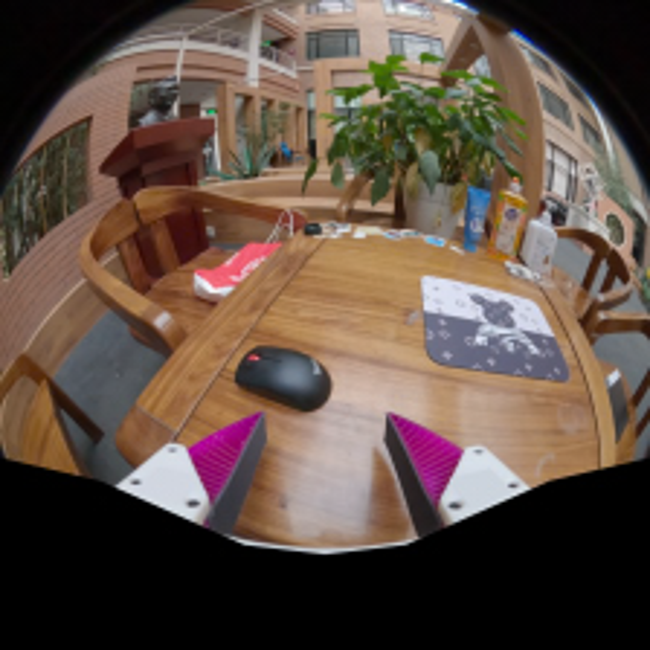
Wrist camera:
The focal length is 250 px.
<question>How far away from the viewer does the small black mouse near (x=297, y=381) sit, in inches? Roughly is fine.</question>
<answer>9 inches</answer>
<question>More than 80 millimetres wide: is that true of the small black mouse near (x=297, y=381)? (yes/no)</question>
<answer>No</answer>
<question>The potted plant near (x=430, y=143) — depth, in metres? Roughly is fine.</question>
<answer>0.72 metres</answer>
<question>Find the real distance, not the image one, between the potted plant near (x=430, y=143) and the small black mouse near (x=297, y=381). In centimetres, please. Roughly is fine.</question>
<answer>99 centimetres</answer>
